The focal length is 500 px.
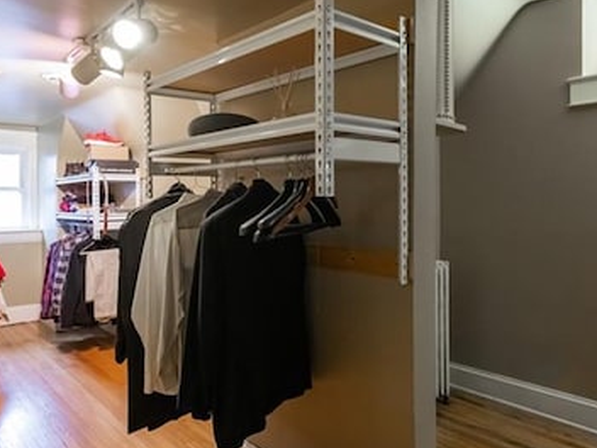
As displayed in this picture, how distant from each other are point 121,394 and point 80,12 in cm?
260

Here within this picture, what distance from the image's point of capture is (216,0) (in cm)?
209

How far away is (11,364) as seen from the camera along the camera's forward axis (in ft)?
14.2

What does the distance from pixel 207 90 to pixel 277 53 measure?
61cm

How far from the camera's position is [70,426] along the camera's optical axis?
3178 mm

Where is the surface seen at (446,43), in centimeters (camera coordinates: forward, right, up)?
(241, 74, 90)

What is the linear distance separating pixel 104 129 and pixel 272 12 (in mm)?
3362

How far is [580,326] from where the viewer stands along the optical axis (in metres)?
2.98

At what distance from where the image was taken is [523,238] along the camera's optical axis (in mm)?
3202

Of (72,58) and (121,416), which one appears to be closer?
(72,58)

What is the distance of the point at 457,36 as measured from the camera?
284 cm

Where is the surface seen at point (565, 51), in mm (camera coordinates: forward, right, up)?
(2897, 1611, 1040)

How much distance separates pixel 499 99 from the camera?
3237 millimetres

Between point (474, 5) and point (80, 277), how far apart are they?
3.92 metres

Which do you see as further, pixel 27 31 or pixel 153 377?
pixel 27 31

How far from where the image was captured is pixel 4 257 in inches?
221

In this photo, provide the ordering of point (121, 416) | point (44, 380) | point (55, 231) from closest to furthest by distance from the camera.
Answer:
point (121, 416) → point (44, 380) → point (55, 231)

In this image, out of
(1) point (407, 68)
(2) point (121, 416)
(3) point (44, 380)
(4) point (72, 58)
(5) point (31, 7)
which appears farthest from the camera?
(3) point (44, 380)

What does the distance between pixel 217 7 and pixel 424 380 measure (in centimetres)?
175

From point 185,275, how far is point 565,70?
2.55 meters

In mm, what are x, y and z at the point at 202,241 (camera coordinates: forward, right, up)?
(1665, -314, -54)

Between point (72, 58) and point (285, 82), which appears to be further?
point (72, 58)

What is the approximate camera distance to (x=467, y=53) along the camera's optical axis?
10.0ft
